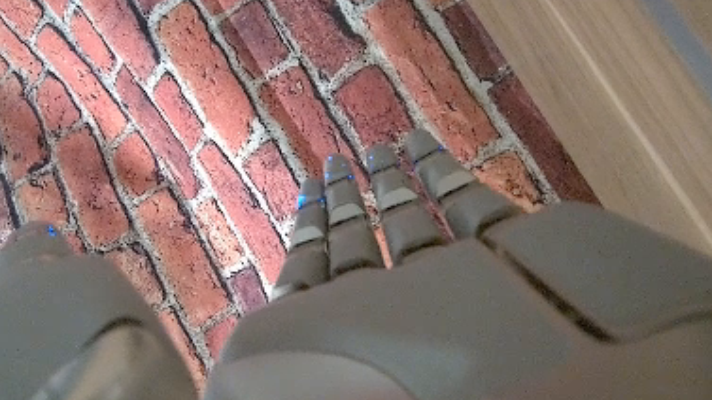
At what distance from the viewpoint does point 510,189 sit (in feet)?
1.575

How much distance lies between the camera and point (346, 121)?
0.460m

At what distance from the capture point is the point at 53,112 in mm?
571

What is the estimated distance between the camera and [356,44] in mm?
458

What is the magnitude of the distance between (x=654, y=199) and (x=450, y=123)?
0.587 ft

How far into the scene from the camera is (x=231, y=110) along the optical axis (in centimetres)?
45.9

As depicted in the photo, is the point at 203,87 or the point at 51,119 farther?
the point at 51,119

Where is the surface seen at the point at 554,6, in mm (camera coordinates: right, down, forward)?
(136, -127, 317)

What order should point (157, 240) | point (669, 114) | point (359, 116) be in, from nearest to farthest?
point (669, 114), point (359, 116), point (157, 240)

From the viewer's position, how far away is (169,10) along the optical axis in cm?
46.9

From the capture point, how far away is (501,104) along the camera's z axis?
48.5cm

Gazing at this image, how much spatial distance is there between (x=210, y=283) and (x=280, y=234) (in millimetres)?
141

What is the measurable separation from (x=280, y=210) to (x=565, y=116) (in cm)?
29.7

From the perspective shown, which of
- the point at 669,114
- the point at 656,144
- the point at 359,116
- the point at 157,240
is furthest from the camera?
the point at 157,240

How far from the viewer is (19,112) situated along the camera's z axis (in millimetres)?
569

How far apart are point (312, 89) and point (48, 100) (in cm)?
44.1

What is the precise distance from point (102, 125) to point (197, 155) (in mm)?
189

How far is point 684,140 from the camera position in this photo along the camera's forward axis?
0.284 meters

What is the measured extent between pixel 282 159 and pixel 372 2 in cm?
18.7

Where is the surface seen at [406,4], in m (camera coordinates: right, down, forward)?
(0.053, -0.197, 0.463)

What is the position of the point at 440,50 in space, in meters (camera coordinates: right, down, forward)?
(0.089, -0.152, 0.472)

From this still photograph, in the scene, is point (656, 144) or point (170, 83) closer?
point (656, 144)

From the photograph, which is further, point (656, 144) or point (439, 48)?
point (439, 48)
